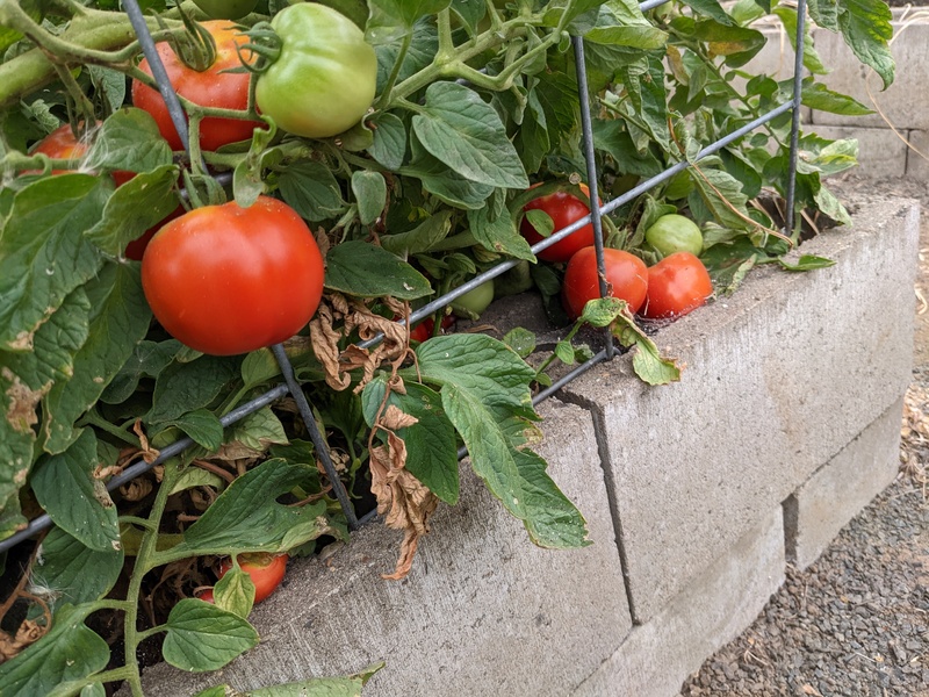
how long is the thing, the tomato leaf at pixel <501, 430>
130mm
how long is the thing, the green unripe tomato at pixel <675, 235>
43mm
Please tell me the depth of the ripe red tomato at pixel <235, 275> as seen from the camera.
536mm
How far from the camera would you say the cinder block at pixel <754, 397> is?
859mm
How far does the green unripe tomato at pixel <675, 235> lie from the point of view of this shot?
877mm
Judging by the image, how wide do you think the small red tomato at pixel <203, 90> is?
65mm
